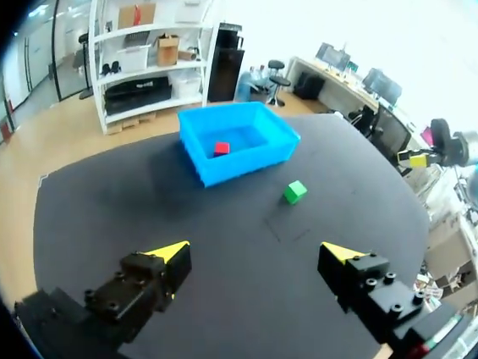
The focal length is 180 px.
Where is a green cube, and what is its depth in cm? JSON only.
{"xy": [294, 191], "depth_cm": 33.2}
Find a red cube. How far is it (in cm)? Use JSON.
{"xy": [222, 148], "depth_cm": 34.9}
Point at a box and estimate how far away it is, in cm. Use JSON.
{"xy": [246, 162], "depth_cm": 33.4}
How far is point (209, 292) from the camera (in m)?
0.208
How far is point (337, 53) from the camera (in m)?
1.997
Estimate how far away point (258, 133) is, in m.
0.468
